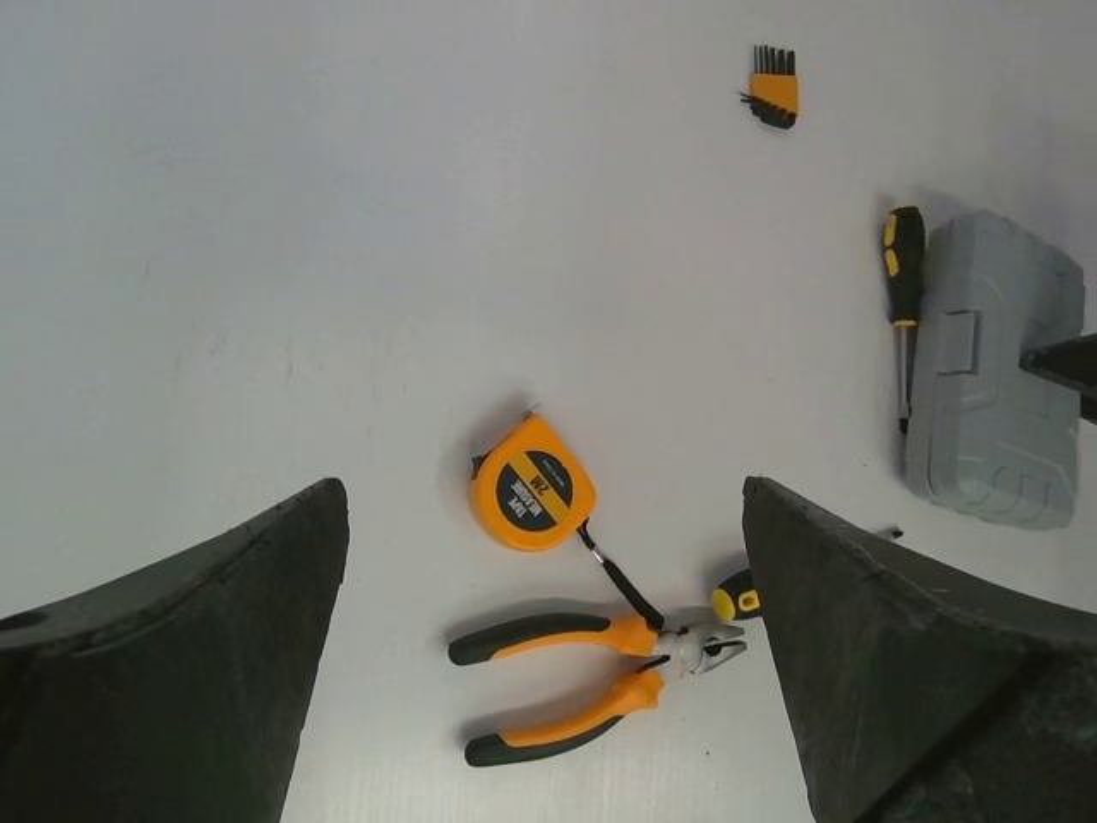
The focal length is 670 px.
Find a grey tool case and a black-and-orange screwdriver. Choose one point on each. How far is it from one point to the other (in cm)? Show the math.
Grey tool case: pixel (991, 436), depth ≈ 41.4 cm
Black-and-orange screwdriver: pixel (904, 230), depth ≈ 46.2 cm
Gap across the image ≈ 14.5 cm
Depth gap = 46.2 - 41.4 = 4.8 cm
Distance = √(gap across the image² + depth gap²) = √(14.5² + 4.8²) = 15.3 cm
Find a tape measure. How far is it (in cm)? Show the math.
Location: (535, 496)
Edges: (493, 448), (566, 537)
Apparent size = √((566 - 493)² + (537 - 448)²) = 115 px
True size ≈ 5.8 cm
Depth = focal length · true size / apparent size = 670 · 5.8 / 115 = 33.8 cm
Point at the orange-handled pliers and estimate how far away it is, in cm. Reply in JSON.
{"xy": [691, 650], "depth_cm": 35.9}
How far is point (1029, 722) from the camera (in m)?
0.061
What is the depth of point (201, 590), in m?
0.088
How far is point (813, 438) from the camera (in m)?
0.427
